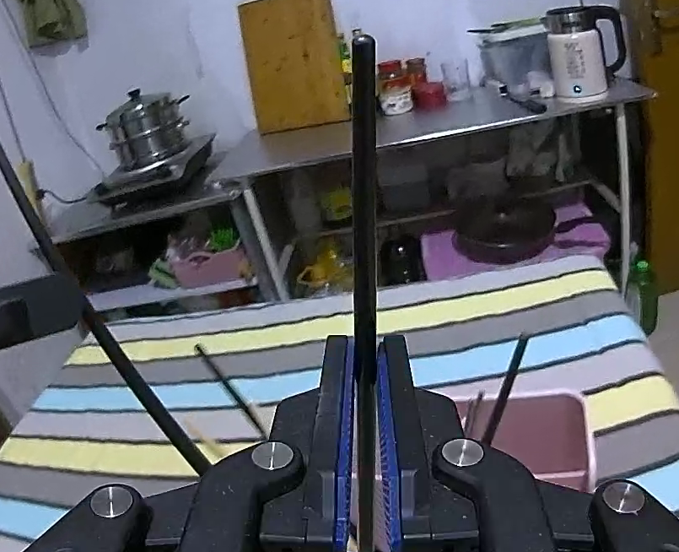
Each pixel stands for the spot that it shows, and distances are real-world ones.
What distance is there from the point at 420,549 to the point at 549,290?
0.57 metres

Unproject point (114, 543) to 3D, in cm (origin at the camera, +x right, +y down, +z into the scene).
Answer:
(-3.0, 3.6, 5.8)

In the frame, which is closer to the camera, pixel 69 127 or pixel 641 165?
pixel 641 165

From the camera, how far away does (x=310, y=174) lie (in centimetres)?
161.5

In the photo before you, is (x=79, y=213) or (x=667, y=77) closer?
(x=667, y=77)

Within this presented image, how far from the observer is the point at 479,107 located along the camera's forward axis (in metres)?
1.33

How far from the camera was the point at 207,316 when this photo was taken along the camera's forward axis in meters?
0.74

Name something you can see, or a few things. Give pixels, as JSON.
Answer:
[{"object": "striped cloth", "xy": [161, 449]}, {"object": "chopstick", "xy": [507, 386]}]

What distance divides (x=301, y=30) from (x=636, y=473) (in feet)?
4.95

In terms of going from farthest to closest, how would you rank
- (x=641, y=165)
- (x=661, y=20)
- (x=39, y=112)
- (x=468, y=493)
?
1. (x=39, y=112)
2. (x=641, y=165)
3. (x=661, y=20)
4. (x=468, y=493)

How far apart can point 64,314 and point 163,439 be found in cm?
43.3

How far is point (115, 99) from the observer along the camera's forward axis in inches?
66.24

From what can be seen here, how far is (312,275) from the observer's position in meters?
1.68

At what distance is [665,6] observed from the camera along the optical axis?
1.06 meters

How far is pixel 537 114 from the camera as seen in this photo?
1140 millimetres

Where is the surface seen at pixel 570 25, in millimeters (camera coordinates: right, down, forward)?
(569, -603, 1076)

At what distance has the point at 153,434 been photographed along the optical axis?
1.771 feet

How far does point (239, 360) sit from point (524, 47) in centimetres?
118.4
